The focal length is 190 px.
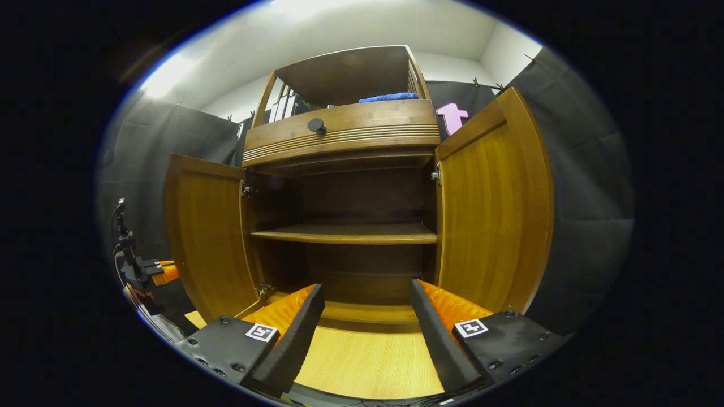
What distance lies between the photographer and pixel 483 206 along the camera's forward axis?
19.2cm

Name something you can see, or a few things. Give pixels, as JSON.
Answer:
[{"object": "pale wooden table", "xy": [368, 362]}, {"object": "shoe cabinet", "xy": [345, 169]}]

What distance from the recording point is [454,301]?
96 millimetres

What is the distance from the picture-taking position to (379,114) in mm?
381

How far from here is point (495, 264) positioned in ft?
0.505

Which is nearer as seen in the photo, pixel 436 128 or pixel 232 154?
pixel 436 128

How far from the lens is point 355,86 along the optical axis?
71.6 centimetres

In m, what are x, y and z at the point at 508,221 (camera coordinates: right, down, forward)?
(0.145, 0.016, 0.138)

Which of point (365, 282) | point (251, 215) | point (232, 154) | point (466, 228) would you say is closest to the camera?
point (466, 228)

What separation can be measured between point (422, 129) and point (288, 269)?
2.347 feet

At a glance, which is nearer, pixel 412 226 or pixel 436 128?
pixel 436 128

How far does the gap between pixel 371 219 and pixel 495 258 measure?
0.595 metres

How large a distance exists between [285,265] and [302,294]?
606 millimetres

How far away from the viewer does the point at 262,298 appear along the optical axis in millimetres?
467

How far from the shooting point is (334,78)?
636 millimetres

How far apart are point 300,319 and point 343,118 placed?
0.451 meters

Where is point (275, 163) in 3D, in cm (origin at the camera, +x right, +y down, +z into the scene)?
(-24.7, -14.3, 45.2)

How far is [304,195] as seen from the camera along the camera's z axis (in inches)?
30.60
